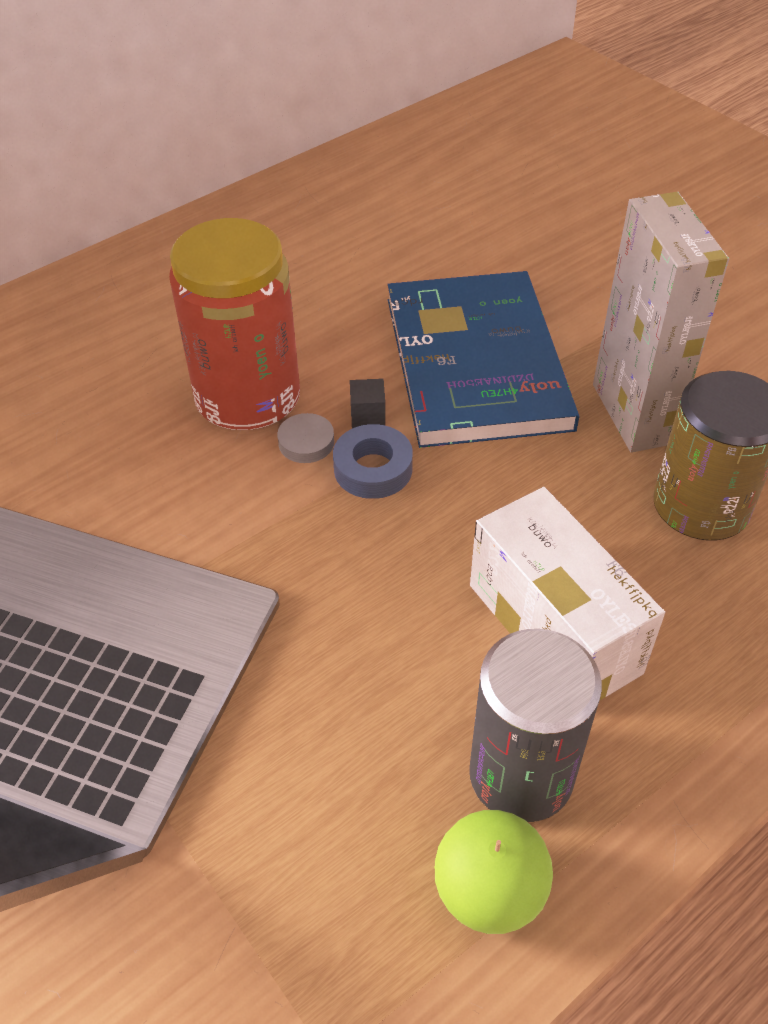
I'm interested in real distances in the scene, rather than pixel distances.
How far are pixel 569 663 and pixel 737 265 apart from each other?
0.58m

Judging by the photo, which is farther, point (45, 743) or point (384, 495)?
point (384, 495)

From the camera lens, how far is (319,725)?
26.92 inches

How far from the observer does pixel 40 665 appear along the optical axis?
2.298 ft

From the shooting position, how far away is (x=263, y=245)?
77.1cm

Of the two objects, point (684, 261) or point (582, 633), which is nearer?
point (582, 633)

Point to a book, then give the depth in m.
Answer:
(479,360), 0.884 m

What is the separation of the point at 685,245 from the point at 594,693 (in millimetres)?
333

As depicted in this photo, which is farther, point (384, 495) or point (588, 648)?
point (384, 495)

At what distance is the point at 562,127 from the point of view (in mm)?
1158

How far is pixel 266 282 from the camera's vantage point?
75.9 centimetres

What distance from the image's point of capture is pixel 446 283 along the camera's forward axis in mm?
951

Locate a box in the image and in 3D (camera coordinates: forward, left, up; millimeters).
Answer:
(657, 316), at (742, -195, 140)

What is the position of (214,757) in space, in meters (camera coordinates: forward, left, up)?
(0.670, 0.109, -0.158)

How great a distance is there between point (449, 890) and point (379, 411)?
0.40m

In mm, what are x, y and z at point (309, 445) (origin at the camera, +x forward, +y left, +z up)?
(832, 60, 53)

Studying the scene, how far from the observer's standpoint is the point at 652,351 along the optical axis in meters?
0.76

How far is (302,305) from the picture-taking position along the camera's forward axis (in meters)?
0.96

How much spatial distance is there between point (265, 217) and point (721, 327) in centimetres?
45.9
